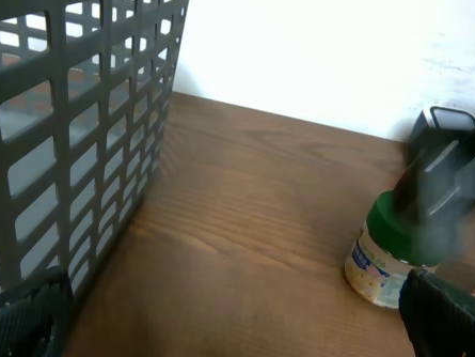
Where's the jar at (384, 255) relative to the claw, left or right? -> right
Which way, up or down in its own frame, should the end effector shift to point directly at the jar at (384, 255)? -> down
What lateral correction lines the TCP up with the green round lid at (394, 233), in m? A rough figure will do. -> right: 0.12 metres
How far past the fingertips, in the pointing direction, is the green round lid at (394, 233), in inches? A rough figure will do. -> 6 inches
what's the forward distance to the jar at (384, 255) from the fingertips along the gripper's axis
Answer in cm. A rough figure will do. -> 14 centimetres
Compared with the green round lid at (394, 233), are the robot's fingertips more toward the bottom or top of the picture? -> bottom
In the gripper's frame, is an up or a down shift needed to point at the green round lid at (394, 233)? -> down
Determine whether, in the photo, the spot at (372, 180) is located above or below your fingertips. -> above
